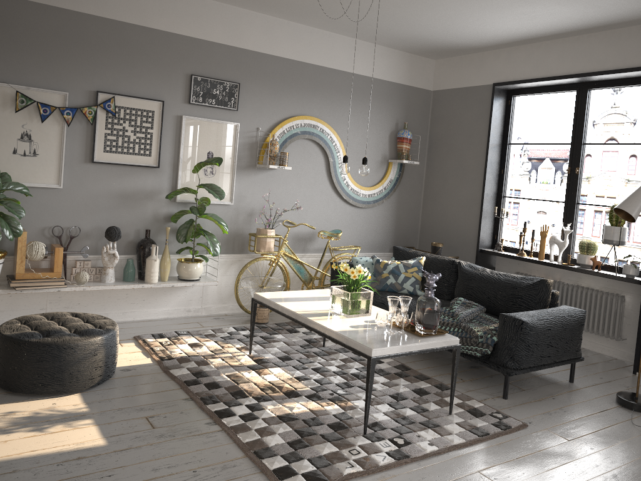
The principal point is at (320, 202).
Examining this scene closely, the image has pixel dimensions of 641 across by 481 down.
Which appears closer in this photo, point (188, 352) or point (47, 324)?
point (47, 324)

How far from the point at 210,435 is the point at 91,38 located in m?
3.37

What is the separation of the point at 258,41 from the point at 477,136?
2.65 m

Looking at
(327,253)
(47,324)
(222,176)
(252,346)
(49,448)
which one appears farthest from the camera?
(327,253)

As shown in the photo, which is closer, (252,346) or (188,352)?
(188,352)

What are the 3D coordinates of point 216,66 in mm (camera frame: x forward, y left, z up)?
(5272, 992, 1299)

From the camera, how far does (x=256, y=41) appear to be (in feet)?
18.0

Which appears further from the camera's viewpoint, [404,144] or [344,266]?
[404,144]

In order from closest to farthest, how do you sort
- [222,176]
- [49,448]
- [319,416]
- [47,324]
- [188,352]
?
[49,448], [319,416], [47,324], [188,352], [222,176]

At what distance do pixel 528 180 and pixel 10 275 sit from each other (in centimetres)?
4102

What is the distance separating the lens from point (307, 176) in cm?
595

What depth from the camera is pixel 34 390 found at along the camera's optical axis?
3.25 metres

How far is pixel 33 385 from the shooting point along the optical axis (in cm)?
324

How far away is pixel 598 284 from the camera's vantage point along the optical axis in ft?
17.5

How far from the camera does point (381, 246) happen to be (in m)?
6.63

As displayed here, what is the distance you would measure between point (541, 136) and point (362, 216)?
124ft

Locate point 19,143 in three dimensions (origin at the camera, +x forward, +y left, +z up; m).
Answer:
(4.39, 2.39, 0.47)

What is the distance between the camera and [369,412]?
3406 millimetres

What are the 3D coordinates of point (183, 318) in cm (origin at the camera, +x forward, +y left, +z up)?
(523, 129, -109)

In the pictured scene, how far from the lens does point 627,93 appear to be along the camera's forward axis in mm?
35447

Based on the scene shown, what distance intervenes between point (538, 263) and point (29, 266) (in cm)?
468

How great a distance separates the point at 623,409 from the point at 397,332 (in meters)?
1.80

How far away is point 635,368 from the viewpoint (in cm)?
471
